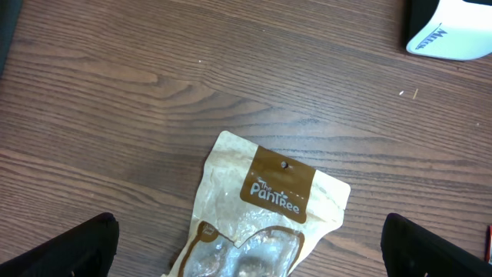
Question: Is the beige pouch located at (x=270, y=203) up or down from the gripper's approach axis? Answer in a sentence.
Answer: It's down.

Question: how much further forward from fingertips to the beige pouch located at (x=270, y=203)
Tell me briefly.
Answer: 0.12 m along the approach axis.

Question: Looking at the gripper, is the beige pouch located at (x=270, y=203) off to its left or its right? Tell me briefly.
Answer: From what I can see, right.

